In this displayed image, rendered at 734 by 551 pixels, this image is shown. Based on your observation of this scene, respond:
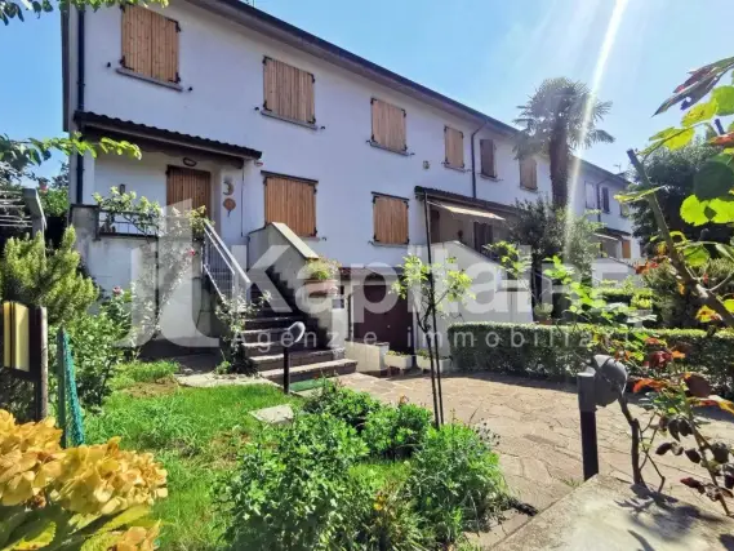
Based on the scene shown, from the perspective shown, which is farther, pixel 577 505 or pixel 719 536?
pixel 577 505

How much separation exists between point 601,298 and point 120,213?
8.67 meters

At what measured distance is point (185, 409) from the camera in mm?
5069

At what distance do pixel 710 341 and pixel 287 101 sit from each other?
1161cm

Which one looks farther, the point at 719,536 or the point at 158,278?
the point at 158,278

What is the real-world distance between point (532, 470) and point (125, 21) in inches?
466

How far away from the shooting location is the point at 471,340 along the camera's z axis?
980cm

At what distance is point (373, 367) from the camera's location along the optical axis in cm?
999

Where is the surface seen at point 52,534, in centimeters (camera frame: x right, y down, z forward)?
(-80, 66, 106)

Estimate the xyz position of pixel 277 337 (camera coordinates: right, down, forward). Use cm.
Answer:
(-186, 130, 868)

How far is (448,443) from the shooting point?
3185mm

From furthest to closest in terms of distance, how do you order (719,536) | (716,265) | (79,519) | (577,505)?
(716,265)
(577,505)
(719,536)
(79,519)

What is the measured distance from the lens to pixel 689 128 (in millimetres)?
868

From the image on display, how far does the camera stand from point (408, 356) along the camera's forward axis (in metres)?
11.0

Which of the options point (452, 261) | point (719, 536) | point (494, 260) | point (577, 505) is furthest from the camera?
point (494, 260)

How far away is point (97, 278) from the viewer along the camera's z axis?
7984 millimetres

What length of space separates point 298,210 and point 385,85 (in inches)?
238

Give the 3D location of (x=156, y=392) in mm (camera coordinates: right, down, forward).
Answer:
(-3146, 1757, 6209)

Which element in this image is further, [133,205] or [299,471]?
[133,205]

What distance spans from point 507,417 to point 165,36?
37.1ft

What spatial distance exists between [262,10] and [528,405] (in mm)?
11614

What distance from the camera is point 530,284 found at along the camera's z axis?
581 inches

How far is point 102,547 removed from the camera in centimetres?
124
